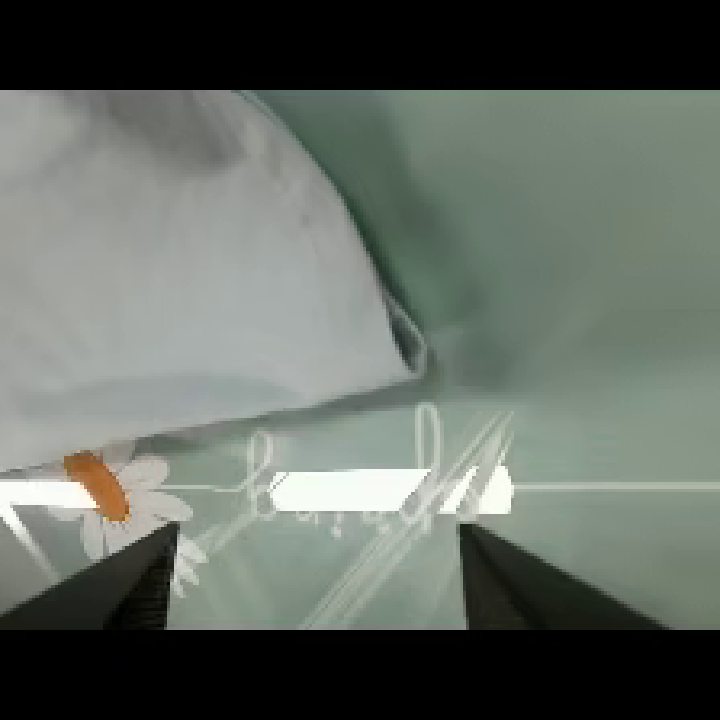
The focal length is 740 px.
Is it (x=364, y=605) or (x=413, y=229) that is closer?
(x=413, y=229)

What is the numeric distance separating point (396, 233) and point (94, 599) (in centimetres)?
11.2

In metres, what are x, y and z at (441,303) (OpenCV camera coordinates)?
(0.033, -0.025, 0.191)

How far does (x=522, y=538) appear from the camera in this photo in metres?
0.217

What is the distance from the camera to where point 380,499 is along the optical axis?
0.244 m

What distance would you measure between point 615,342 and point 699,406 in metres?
0.023

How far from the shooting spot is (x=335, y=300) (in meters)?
0.209

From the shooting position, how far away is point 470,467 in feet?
0.703

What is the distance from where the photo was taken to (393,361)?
208 mm

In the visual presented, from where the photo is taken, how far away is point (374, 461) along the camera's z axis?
0.773 ft

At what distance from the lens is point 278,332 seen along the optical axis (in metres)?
0.229

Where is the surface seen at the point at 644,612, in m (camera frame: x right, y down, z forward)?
(0.093, 0.059, 0.206)

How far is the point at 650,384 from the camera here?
0.171 m

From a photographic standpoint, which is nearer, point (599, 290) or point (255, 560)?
point (599, 290)

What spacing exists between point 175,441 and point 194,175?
11.7cm

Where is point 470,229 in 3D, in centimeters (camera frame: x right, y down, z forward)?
(3.7, -4.0, 17.4)

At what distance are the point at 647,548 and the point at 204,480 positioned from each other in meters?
0.167

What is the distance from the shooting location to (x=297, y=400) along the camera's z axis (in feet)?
0.788

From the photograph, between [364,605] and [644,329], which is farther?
[364,605]

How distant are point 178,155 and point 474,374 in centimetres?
10.5
